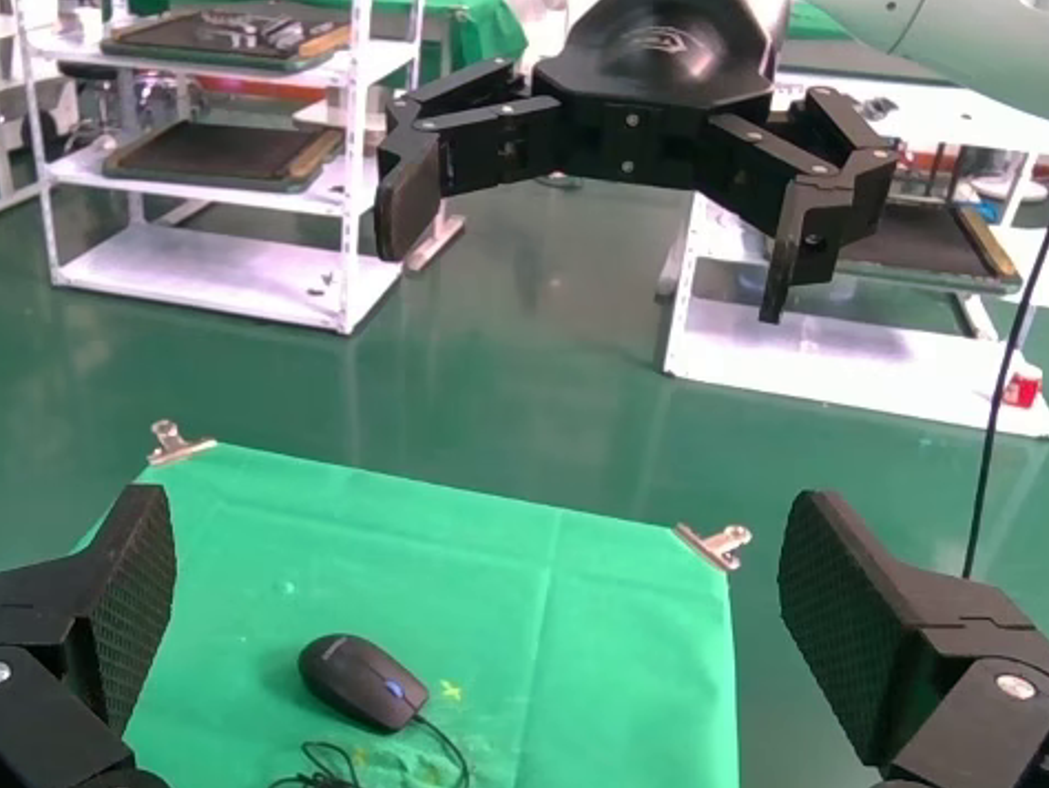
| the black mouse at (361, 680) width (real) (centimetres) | 5.6 |
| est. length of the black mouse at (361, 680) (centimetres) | 9.7 |
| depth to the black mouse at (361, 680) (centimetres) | 69.8 |
